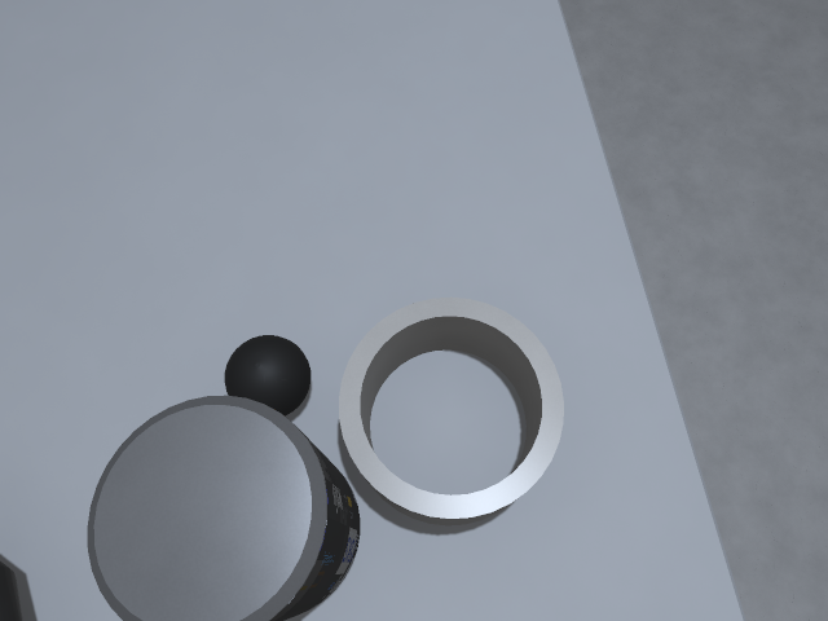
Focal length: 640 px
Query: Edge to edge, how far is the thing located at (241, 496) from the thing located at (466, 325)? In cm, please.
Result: 0.8cm.
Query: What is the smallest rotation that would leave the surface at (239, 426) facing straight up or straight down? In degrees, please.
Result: 0 degrees.
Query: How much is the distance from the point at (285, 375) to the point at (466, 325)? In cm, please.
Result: 8.4cm.
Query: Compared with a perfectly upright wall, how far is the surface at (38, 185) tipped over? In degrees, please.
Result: 90 degrees.
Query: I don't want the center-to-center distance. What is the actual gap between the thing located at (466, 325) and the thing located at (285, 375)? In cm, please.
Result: 2.0cm.
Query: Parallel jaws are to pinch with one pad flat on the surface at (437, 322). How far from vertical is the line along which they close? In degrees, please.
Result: 89 degrees.
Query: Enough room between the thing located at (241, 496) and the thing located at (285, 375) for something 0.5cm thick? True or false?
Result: True.
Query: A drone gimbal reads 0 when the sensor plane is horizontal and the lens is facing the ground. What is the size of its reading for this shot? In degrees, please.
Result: 22 degrees.
